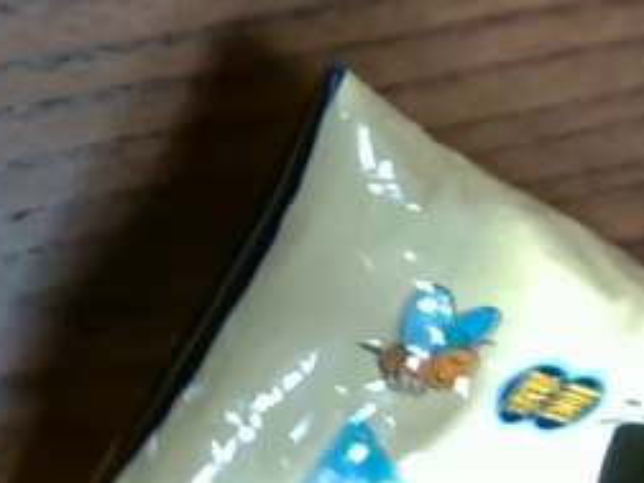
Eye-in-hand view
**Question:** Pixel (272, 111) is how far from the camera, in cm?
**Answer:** 11.4 cm

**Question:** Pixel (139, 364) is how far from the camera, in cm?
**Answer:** 12.7 cm

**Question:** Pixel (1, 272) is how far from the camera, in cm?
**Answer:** 10.6 cm

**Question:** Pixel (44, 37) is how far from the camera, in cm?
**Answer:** 9.2 cm

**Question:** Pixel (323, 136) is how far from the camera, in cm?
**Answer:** 9.9 cm

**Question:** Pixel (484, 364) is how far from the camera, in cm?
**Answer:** 12.5 cm

